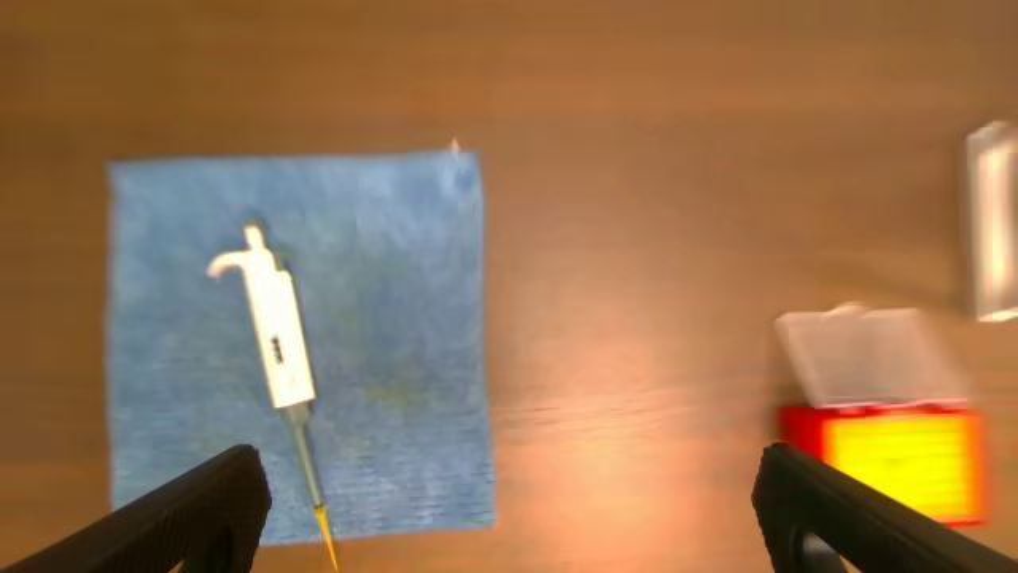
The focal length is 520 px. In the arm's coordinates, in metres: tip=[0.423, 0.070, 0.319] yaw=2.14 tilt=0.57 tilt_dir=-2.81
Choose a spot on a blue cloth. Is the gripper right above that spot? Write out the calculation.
Blue cloth: at (398, 319)
Where the gripper would land: (464, 364)
Gap right in the image ≈ -0.055 m
Gap up in the image ≈ 0.035 m
Image right, in the arm's axes = (cos(yaw), sin(yaw)) = (cos(2.14), sin(2.14)) = (-0.539, 0.842)
Image up, in the arm's axes = (-sin(yaw), cos(yaw)) = (-0.842, -0.539)
Move = gap right × image right + gap up × image up = -0.055 × (-0.539, 0.842) + 0.035 × (-0.842, -0.539) = (0.000, -0.065) m
Goal = tip + move = (0.423, 0.070) + (0.000, -0.065) = (0.423, 0.005) m
Distance to move = √(0.000² + (-0.065)²) = 0.065 m
Lined up (within 0.02 m)? 0.065 ≥ 0.02, so no
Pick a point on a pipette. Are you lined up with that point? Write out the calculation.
Pipette: at (280, 333)
Where the gripper would land: (464, 364)
Gap right in the image ≈ -0.141 m
Gap up in the image ≈ 0.023 m
Image right, in the arm's axes = (cos(yaw), sin(yaw)) = (cos(2.14), sin(2.14)) = (-0.539, 0.842)
Image up, in the arm's axes = (-sin(yaw), cos(yaw)) = (-0.842, -0.539)
Move = gap right × image right + gap up × image up = -0.141 × (-0.539, 0.842) + 0.023 × (-0.842, -0.539) = (0.057, -0.131) m
Goal = tip + move = (0.423, 0.070) + (0.057, -0.131) = (0.480, -0.061) m
Distance to move = √(0.057² + (-0.131)²) = 0.143 m
Lined up (within 0.02 m)? 0.143 ≥ 0.02, so no
